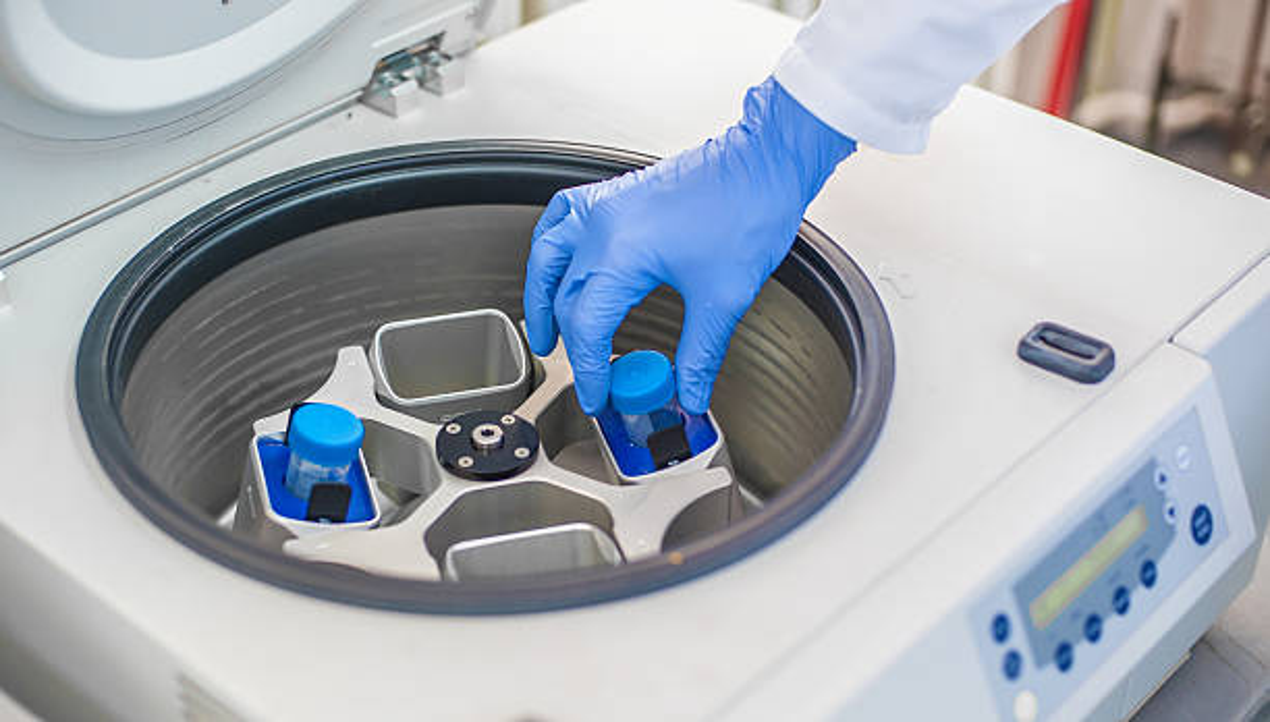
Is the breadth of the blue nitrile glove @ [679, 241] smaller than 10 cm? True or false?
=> True.
